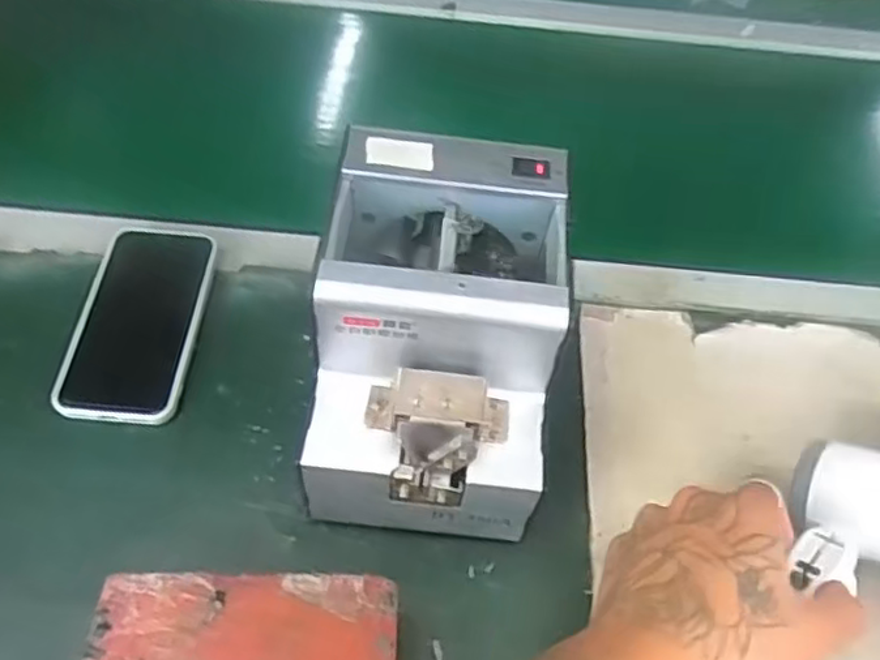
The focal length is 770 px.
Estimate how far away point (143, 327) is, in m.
0.497
